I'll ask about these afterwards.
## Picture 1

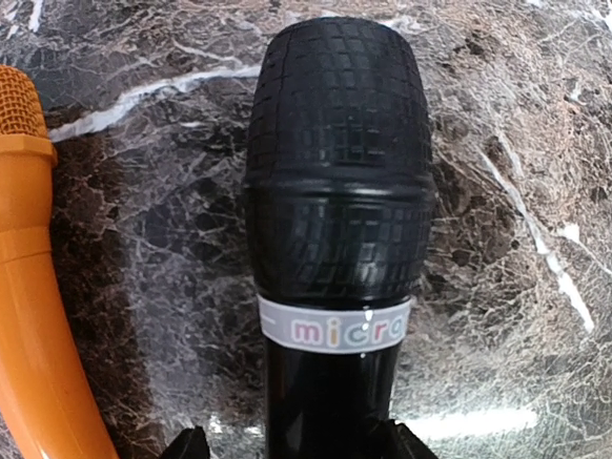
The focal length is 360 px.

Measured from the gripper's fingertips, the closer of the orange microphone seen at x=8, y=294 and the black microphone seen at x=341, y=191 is the black microphone.
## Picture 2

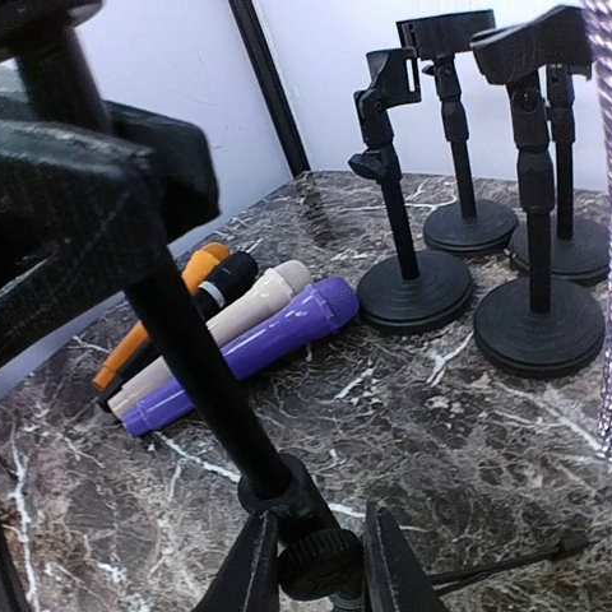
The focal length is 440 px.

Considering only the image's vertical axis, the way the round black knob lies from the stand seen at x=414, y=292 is down.
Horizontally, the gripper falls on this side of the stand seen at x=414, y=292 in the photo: left
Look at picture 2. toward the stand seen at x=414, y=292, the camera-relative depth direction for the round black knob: farther
